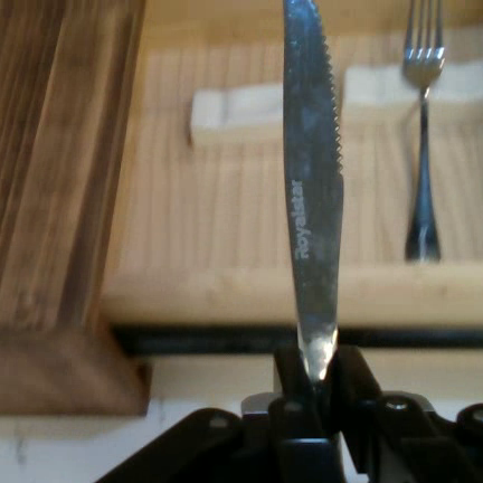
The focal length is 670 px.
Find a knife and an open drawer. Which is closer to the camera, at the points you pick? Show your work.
Knife: pixel (312, 200), depth ≈ 16.7 cm
Open drawer: pixel (209, 296), depth ≈ 36.0 cm
Depths: 16.7 < 36.0
Closer: knife
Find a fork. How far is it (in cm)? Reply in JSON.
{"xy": [423, 134], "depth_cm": 47.7}
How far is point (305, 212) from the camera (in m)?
0.167
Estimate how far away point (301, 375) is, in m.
0.160
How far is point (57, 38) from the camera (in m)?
0.440
